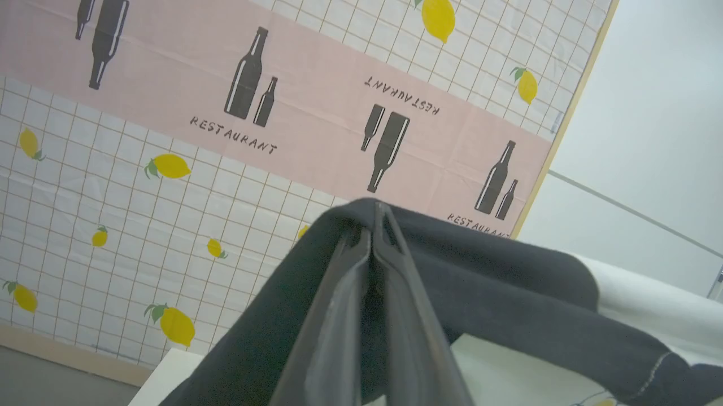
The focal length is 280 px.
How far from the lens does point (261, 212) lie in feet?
2.05

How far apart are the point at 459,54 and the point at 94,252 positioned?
946 mm

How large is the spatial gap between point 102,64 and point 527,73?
937mm

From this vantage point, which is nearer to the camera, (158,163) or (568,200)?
(158,163)

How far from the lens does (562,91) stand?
2.114 ft

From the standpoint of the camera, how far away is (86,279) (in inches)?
24.55

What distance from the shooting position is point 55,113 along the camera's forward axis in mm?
573

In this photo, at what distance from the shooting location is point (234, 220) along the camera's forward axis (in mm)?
623

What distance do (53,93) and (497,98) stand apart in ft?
3.23

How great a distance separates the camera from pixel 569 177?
28.35 inches

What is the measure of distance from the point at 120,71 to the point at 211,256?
0.44 metres

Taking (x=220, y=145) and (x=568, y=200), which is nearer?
(x=220, y=145)

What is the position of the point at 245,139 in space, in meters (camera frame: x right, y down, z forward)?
(-0.248, -0.118, 0.603)

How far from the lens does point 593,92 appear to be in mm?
716

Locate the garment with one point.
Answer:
[509,282]

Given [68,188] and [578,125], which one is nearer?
[68,188]

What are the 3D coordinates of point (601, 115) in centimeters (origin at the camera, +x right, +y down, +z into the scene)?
(65.4, -21.2, 72.5)

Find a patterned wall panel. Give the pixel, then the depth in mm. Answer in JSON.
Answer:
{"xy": [226, 169], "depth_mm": 608}

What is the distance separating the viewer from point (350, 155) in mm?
621
